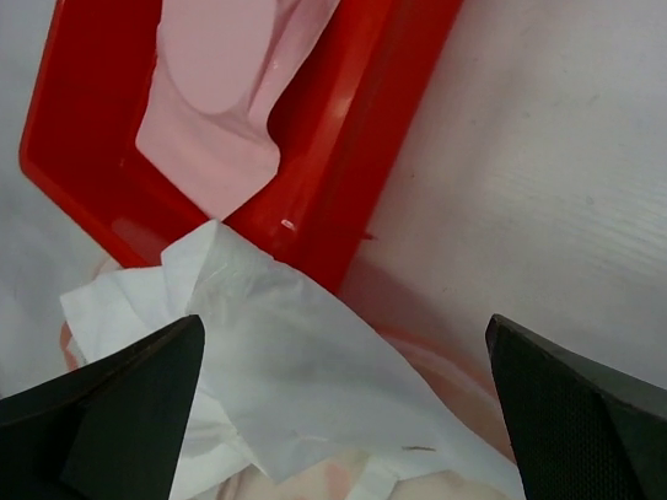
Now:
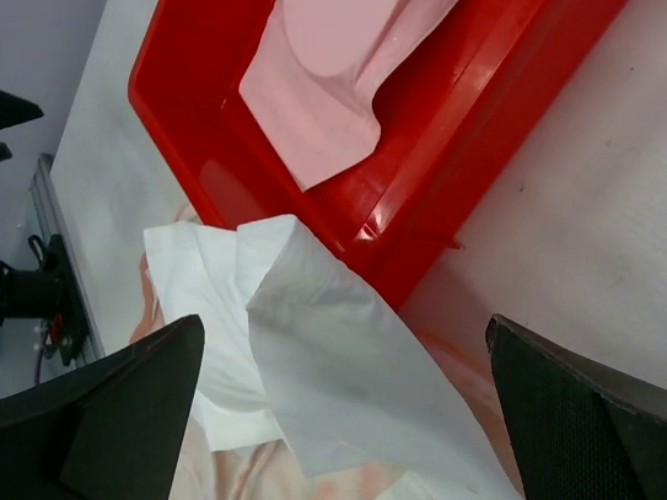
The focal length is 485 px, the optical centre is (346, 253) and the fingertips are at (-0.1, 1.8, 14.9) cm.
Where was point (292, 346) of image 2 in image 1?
[235, 340]
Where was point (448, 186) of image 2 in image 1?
[348, 181]
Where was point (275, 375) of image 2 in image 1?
[225, 376]
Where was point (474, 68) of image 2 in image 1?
[346, 79]
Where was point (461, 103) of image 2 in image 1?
[341, 103]
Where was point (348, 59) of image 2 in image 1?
[237, 92]
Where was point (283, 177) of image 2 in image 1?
[195, 217]
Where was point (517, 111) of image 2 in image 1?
[392, 109]
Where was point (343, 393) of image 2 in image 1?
[293, 373]
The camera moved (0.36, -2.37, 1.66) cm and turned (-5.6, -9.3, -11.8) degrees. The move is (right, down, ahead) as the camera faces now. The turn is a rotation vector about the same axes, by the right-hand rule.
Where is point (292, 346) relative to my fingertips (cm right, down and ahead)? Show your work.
Same point in image 1: (235, 340)
Lens distortion: small
With the camera's turn undone = (235, 340) rotated by (5.6, 9.3, 11.8) degrees = (306, 275)
Parallax in y = 275 - 346 = -71 px
Pixels from centre = 275 - 253 = 22 px
Depth = (focal length * move down - pixels from centre * move ahead) / parallax = (485 * (-2.37) - 22 * 1.66) / (-71) = (-1149.45 - 36.52) / (-71) = -1185.97 / (-71) = 16.7 cm
Right of the camera = (x - centre x) * depth / focal length = (292 - 346) * 16.7 / 485 = -1.9 cm
Down from the camera = (y - centre y) * depth / focal length = (346 - 253) * 16.7 / 485 = 3.2 cm
Offset = (right, down, depth) - fingertips = (-1.9, 3.2, 16.7) - (-0.1, 1.8, 14.9) = (-1.8, 1.4, 1.8) cm
Would the fingertips close on that exact spot? no
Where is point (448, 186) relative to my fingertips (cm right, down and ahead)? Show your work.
Same point in image 1: (348, 181)
Lens distortion: small
With the camera's turn undone = (348, 181) rotated by (5.6, 9.3, 11.8) degrees = (448, 141)
Parallax in y = 141 - 186 = -45 px
Pixels from centre = 141 - 253 = -112 px
Depth = (focal length * move down - pixels from centre * move ahead) / parallax = (485 * (-2.37) - (-112) * 1.66) / (-45) = (-1149.45 - (-185.92)) / (-45) = -963.53 / (-45) = 21.4 cm
Right of the camera = (x - centre x) * depth / focal length = (448 - 346) * 21.4 / 485 = 4.5 cm
Down from the camera = (y - centre y) * depth / focal length = (186 - 253) * 21.4 / 485 = -3.0 cm
Offset = (right, down, depth) - fingertips = (4.5, -3.0, 21.4) - (-0.1, 1.8, 14.9) = (4.6, -4.8, 6.5) cm
Would the fingertips close on that exact spot? no
